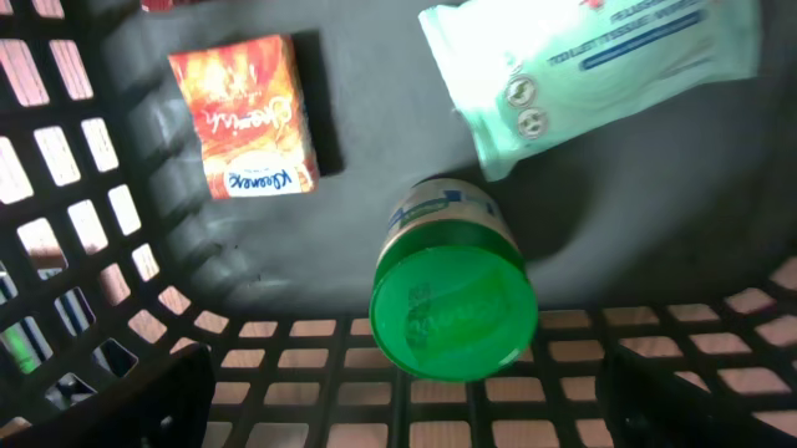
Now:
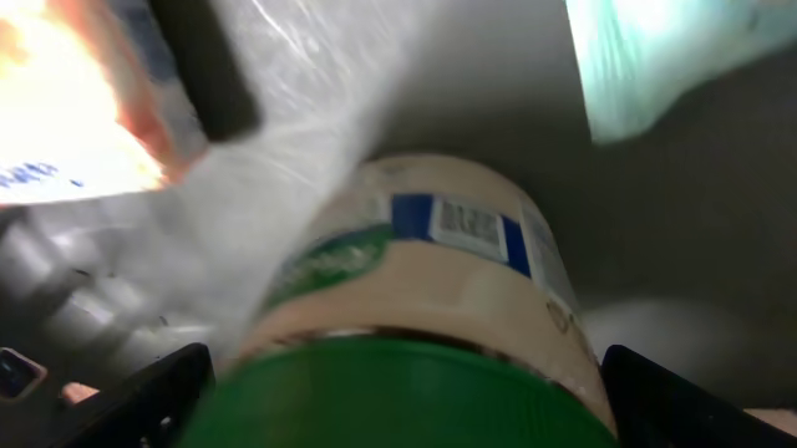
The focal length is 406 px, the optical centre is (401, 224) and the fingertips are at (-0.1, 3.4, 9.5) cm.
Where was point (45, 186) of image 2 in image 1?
[263, 189]
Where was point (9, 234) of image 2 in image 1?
[183, 221]
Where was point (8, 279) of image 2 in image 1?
[175, 248]
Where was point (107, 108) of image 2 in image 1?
[300, 158]
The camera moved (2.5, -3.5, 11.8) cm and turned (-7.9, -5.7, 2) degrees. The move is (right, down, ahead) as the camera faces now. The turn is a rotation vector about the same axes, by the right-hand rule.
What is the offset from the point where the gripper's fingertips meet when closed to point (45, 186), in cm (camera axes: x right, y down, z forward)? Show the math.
In image 1: (263, 189)
Lens distortion: small
Without the rotation = (263, 189) rotated by (7.9, 5.7, -2) degrees = (302, 138)
Shift in x = 302 - 45 = 257 px
Pixels from centre = 302 - 401 = -99 px
Depth = (focal length * move right - pixels from centre * move ahead) / shift = (406 * 2.5 - (-99) * 11.8) / 257 = (1015 - (-1168.2)) / 257 = 2183.2 / 257 = 8.5 cm
Right of the camera = (x - centre x) * depth / focal length = (45 - 401) * 8.5 / 406 = -7.5 cm
Down from the camera = (y - centre y) * depth / focal length = (186 - 224) * 8.5 / 406 = -0.8 cm
Offset = (right, down, depth) - fingertips = (-7.5, -0.8, 8.5) - (-0.1, 3.4, 9.5) = (-7.4, -4.2, -1.0) cm
Between the fingers? no
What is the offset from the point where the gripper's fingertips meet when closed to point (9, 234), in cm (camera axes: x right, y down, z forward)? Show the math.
In image 1: (183, 221)
Lens distortion: small
Without the rotation = (183, 221) rotated by (7.9, 5.7, -2) degrees = (230, 173)
Shift in x = 230 - 9 = 221 px
Pixels from centre = 230 - 401 = -171 px
Depth = (focal length * move right - pixels from centre * move ahead) / shift = (406 * 2.5 - (-171) * 11.8) / 221 = (1015 - (-2017.8)) / 221 = 3032.8 / 221 = 13.7 cm
Right of the camera: about -13.4 cm
Down from the camera: about 0.3 cm
Offset = (right, down, depth) - fingertips = (-13.4, 0.3, 13.7) - (-0.1, 3.4, 9.5) = (-13.3, -3.1, 4.2) cm
Between the fingers? no
